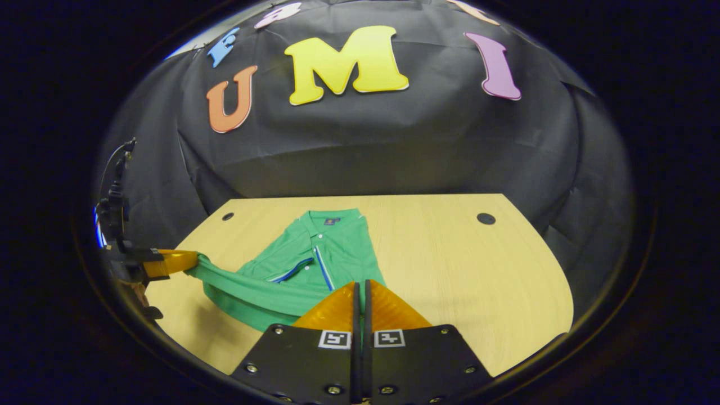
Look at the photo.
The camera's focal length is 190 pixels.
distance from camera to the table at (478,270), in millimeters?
Approx. 262mm
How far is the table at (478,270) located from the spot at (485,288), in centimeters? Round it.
Approx. 5cm
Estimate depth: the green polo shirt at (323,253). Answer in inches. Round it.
Approx. 14in
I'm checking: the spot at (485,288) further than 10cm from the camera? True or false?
True
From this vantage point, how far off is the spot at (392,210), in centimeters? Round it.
Approx. 47cm
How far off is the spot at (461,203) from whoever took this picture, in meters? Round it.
Approx. 0.45m
